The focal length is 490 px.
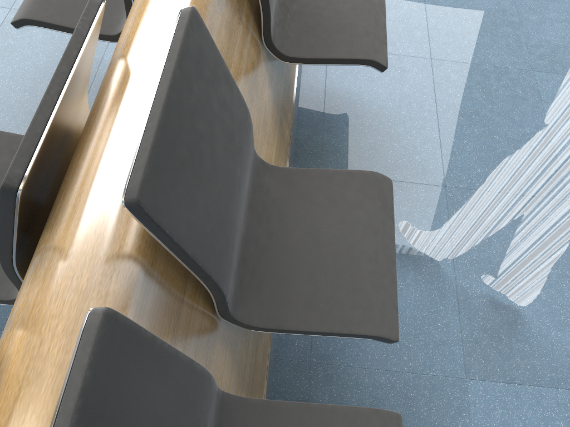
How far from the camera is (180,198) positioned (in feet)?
2.87

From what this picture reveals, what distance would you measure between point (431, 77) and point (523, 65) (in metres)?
0.48

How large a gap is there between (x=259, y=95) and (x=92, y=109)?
0.67 meters

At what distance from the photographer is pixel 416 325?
1.63m

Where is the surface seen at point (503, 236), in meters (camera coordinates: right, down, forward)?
(0.81, 0.09, 1.83)

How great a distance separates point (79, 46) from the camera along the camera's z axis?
0.92m

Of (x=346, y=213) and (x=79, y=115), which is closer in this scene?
(x=79, y=115)

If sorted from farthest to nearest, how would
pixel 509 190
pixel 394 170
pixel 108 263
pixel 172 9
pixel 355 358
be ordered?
pixel 394 170 → pixel 355 358 → pixel 509 190 → pixel 172 9 → pixel 108 263

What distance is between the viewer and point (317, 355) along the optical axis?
5.08 ft

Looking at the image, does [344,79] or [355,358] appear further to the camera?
[344,79]

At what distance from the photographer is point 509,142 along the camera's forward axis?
82.1 inches

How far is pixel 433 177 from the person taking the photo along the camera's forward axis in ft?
6.42

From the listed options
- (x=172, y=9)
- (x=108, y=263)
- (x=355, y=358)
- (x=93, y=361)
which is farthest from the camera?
(x=355, y=358)

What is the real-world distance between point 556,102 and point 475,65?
4.43ft

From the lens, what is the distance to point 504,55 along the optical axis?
7.82 ft

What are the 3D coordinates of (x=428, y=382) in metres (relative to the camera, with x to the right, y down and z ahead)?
(0.44, 0.52, 1.53)

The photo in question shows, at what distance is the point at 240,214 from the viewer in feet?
3.85

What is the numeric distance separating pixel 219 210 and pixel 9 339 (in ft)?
1.45

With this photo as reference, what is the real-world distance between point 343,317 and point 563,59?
78.0 inches

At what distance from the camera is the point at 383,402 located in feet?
4.89

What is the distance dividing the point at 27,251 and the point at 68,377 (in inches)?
20.7

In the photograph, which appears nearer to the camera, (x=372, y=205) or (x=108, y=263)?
(x=108, y=263)

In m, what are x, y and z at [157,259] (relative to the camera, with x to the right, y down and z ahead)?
(-0.24, 0.09, 0.91)
